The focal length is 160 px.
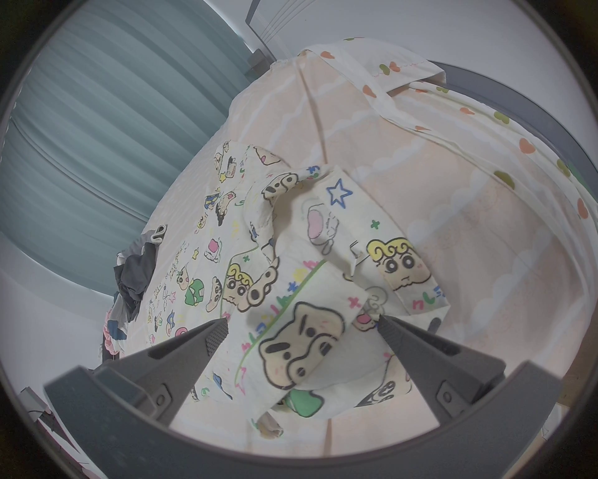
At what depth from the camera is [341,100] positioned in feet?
0.58

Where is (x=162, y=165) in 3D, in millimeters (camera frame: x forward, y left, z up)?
(1038, 1159, 631)

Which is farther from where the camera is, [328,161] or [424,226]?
[328,161]

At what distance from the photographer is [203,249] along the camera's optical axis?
0.26 meters

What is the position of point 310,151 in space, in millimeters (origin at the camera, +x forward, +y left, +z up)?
(170, -13, 101)

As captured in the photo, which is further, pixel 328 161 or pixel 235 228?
pixel 235 228

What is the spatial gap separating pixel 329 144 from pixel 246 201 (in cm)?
11.8

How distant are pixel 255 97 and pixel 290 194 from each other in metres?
0.23

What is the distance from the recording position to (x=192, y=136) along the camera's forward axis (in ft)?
3.39

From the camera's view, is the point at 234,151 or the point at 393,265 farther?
the point at 234,151

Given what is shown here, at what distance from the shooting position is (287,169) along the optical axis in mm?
168

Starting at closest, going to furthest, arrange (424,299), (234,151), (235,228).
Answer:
(424,299) < (235,228) < (234,151)

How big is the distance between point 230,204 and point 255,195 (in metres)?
0.08

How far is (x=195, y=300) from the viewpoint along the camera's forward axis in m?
0.23

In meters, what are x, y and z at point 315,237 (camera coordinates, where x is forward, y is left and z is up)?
(0.148, -0.016, 0.002)

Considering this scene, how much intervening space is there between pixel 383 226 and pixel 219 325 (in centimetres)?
13.0

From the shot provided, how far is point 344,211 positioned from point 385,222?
0.04m

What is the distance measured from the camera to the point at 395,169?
14.0 centimetres

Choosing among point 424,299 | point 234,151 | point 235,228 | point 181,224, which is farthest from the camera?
point 181,224

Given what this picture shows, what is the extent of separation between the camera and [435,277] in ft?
0.31

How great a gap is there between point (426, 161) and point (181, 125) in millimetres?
1557

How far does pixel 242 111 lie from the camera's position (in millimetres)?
254

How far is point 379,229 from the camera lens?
116mm
